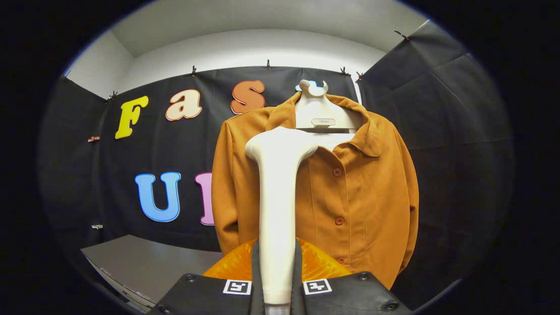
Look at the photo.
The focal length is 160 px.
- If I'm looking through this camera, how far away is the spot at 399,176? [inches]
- Depth: 10.8 in.
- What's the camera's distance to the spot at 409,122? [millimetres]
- 615 mm from the camera.
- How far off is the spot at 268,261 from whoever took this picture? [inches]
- Depth: 3.7 in.
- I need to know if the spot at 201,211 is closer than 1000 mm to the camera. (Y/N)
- Y.
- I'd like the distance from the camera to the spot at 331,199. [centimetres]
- The depth is 26.2 cm.
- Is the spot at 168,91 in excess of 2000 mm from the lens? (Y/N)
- N.
